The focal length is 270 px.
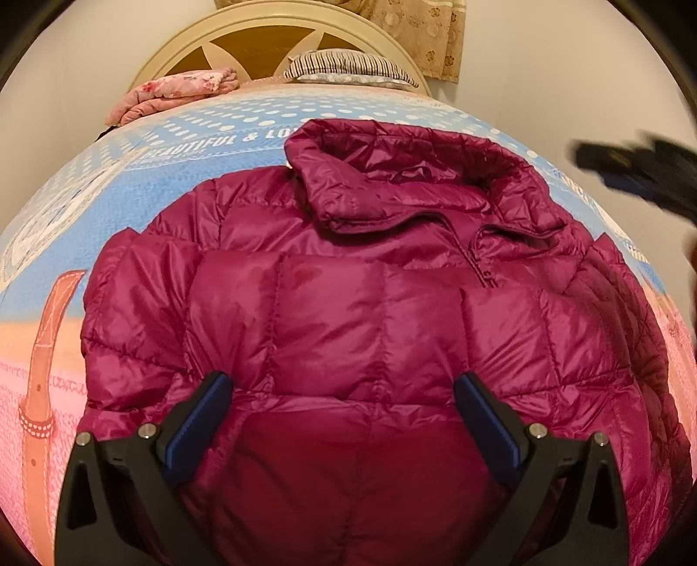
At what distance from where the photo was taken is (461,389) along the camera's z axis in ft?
0.31

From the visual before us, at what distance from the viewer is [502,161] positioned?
0.684ft

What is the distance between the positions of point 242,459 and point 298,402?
33 millimetres

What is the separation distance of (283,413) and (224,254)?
0.08 meters

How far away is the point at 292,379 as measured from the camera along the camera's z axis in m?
0.10

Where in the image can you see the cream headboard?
(279, 38)

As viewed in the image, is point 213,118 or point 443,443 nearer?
point 443,443

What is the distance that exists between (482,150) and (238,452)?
12.24 inches

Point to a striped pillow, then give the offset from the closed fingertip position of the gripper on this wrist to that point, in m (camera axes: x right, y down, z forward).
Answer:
(349, 69), offset (0.037, -1.061, 0.736)

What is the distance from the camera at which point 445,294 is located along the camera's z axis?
118mm

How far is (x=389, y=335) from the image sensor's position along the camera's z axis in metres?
0.11

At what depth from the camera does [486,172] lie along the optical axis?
227mm

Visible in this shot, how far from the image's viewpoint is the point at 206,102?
616mm

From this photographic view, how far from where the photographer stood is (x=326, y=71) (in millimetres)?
864

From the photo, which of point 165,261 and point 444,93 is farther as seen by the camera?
point 444,93

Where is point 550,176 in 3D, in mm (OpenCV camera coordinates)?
(446, -257, 390)

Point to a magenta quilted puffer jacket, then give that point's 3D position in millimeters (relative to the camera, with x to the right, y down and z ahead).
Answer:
(362,314), at (9, 7, 110)

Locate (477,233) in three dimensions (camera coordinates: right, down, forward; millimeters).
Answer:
(101, -47, 175)

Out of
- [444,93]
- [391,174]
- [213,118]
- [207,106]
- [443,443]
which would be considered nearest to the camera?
[443,443]

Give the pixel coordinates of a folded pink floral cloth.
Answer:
[174, 94]

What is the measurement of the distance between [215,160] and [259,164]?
2.73 inches
